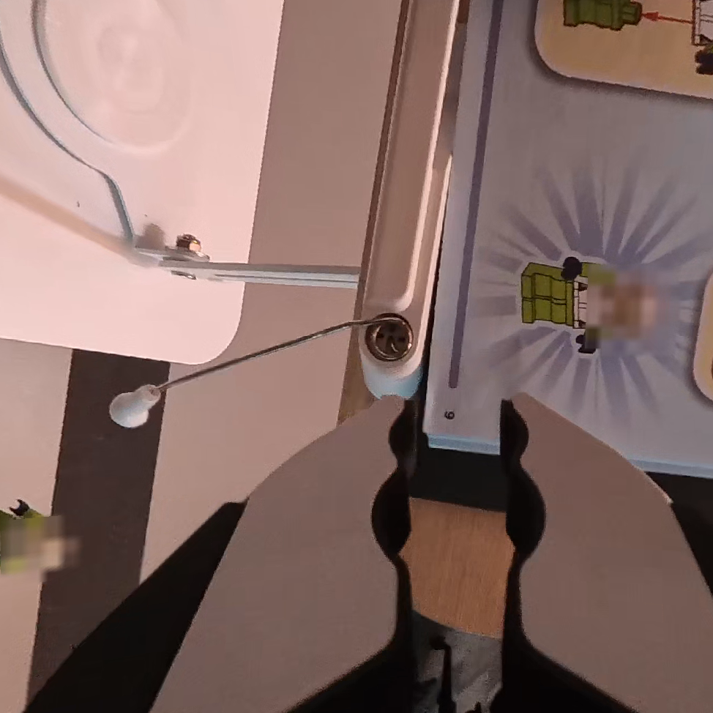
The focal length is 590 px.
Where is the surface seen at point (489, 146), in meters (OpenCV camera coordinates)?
(0.035, -0.050, 0.152)

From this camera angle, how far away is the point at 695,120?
0.14 metres

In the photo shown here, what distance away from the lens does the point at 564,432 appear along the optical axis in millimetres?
106

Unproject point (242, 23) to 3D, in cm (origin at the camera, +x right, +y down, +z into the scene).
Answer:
(-4.7, -15.3, 32.3)

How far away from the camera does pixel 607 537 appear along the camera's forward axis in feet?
0.26

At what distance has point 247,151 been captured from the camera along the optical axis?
33.2cm

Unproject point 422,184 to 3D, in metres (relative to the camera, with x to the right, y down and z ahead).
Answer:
(0.018, -0.038, 0.144)

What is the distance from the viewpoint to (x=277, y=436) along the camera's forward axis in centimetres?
37.7

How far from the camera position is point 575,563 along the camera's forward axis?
0.07m

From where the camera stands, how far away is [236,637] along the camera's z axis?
7.2 centimetres

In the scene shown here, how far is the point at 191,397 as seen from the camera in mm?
322

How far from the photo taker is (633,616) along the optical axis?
6.6cm
